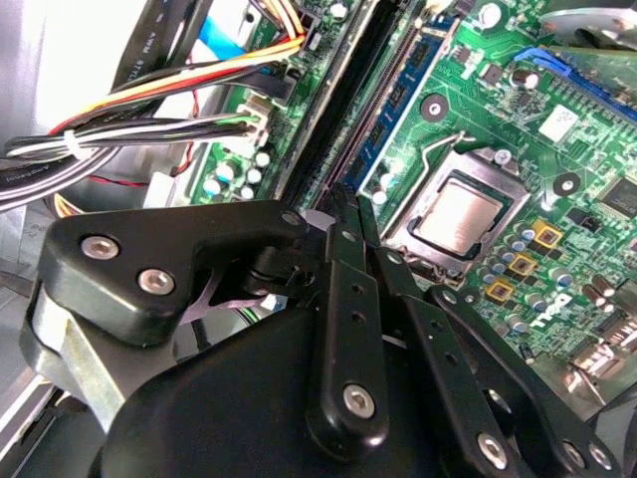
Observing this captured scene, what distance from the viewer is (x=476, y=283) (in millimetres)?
211

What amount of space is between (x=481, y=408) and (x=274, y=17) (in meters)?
0.12

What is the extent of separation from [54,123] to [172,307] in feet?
0.57

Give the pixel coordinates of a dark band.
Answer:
(348,100)

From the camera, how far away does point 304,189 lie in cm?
18.4

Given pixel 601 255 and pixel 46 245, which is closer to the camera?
pixel 46 245

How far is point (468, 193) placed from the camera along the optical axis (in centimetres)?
18.1

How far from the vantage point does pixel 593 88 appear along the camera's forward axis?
0.15 metres

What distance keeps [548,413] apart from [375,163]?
11.5 cm

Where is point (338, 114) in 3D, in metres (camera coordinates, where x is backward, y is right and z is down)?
(-0.167, 0.009, -0.052)

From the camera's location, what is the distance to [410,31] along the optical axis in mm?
150

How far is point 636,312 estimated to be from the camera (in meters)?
0.21

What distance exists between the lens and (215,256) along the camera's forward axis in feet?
0.32

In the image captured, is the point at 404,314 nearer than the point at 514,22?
Yes

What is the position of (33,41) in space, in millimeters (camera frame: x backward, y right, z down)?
(-175, -128, -87)

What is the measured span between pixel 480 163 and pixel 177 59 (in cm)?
13.0

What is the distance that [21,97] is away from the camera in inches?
7.37

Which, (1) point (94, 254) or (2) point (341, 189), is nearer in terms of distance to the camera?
(1) point (94, 254)
